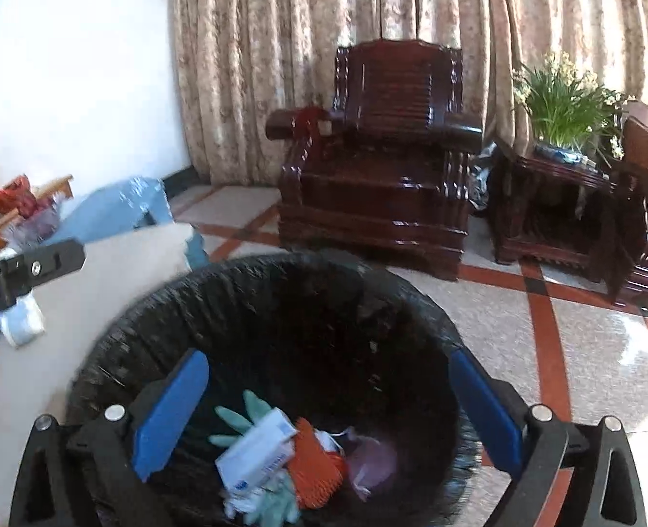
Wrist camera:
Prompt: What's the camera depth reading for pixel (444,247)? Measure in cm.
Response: ~103.1 cm

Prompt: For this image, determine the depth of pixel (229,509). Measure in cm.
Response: ~28.4 cm

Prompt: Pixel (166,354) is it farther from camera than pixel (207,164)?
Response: no

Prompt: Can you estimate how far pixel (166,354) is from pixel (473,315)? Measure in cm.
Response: ~92.7 cm

